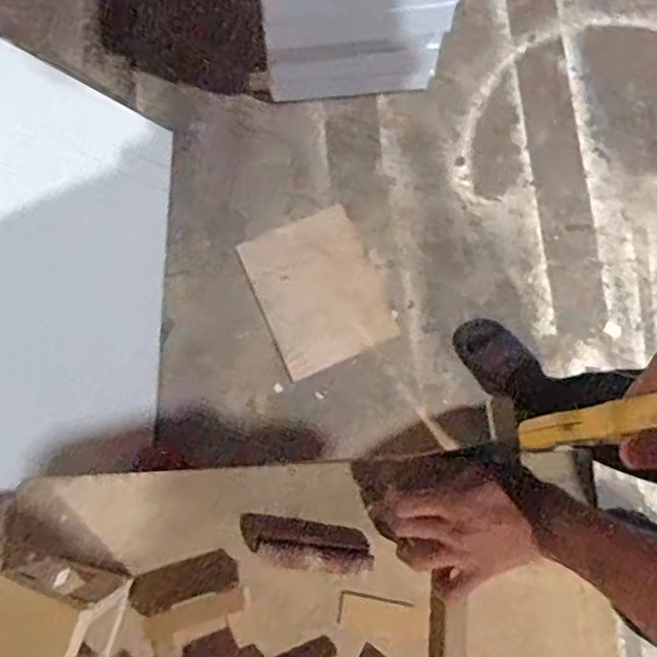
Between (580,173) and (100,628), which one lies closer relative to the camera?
(100,628)

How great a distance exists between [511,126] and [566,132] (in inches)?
4.90

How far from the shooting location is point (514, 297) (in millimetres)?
1347

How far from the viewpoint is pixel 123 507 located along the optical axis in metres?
0.586

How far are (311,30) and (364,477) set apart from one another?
0.955 metres

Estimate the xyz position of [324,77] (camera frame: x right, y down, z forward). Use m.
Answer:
(-0.007, -0.543, 1.391)

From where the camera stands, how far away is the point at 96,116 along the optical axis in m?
1.309

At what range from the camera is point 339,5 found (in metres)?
1.163

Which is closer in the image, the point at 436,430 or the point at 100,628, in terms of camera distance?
the point at 100,628

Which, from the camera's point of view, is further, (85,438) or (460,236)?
(460,236)

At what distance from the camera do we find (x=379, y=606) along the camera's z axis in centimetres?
55.5

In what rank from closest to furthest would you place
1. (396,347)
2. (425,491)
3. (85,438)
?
(425,491) < (85,438) < (396,347)

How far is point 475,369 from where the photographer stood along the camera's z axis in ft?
4.164

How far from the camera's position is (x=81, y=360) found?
1.242 metres

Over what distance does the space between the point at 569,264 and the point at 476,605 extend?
955 millimetres

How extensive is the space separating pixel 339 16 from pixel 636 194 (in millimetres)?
741

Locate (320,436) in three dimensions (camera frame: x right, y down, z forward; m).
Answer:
(-0.014, 0.219, 1.306)

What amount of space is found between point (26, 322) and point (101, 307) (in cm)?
14.2

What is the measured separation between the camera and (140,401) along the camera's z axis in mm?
1285

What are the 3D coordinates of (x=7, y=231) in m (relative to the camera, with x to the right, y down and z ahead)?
(-0.564, -0.172, 1.198)

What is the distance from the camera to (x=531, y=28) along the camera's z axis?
1.453 meters

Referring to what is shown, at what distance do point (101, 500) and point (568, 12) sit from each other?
4.780 feet

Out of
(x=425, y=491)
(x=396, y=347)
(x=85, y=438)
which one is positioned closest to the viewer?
(x=425, y=491)
